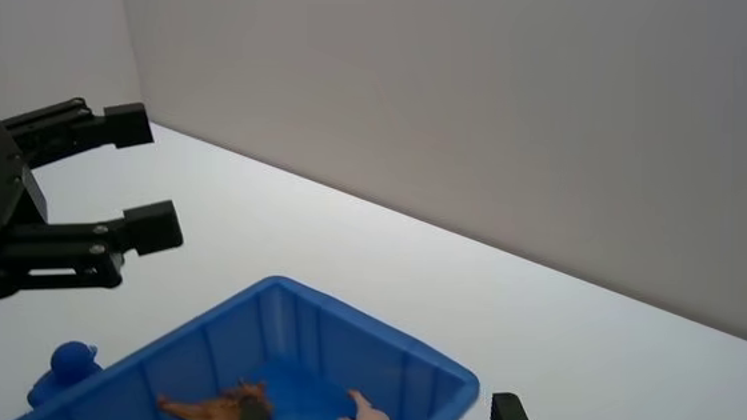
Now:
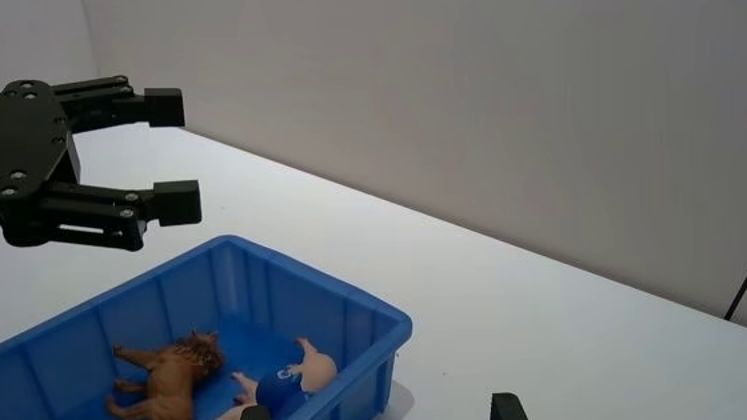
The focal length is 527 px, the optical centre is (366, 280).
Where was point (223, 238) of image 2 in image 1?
[271, 279]
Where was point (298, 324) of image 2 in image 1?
[350, 373]
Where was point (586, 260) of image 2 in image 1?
[656, 296]
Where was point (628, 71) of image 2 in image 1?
[712, 94]
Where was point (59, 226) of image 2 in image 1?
moved
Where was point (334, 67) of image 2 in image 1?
[381, 89]
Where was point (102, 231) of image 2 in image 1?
moved
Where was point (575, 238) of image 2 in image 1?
[644, 271]
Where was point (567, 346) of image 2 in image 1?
[642, 397]
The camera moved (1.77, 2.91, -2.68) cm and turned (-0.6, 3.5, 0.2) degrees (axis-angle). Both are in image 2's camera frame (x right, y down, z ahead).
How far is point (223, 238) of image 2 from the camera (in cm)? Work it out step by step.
Match in image 1: (271, 279)
Lens distortion: small
Without the rotation = (271, 279) rotated by (0.6, -3.5, -0.2) degrees = (237, 274)
Shift in y = 274 - 238 = 36 px
Pixels from centre = 274 - 280 = -6 px
Depth = (focal length × move down - pixels from centre × move ahead) / shift = (527 × 2.91 - (-6) × (-2.68)) / 36 = (1533.57 - 16.08) / 36 = 1517.49 / 36 = 42.2 cm
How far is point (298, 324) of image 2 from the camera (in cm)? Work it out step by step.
Match in image 1: (350, 373)
Lens distortion: small
Without the rotation = (350, 373) rotated by (0.6, -3.5, -0.2) degrees = (318, 368)
Shift in y = 368 - 324 = 44 px
Pixels from centre = 368 - 280 = 88 px
Depth = (focal length × move down - pixels from centre × move ahead) / shift = (527 × 2.91 - 88 × (-2.68)) / 44 = (1533.57 - (-235.84)) / 44 = 1769.41 / 44 = 40.2 cm
